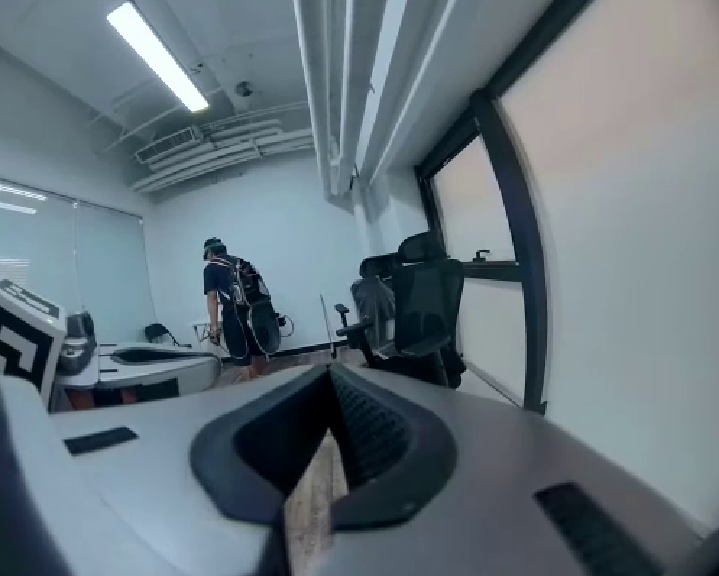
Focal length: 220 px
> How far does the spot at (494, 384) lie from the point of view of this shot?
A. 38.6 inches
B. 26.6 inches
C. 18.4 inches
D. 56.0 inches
D. 56.0 inches
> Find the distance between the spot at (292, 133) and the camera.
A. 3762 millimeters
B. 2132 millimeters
B. 2132 millimeters
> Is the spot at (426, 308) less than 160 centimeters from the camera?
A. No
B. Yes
B. Yes
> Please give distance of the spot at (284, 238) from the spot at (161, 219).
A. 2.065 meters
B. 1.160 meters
A. 2.065 meters
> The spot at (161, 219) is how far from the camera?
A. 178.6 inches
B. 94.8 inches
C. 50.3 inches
B. 94.8 inches
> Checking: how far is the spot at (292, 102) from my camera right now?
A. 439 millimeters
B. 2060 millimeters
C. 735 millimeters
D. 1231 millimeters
B. 2060 millimeters
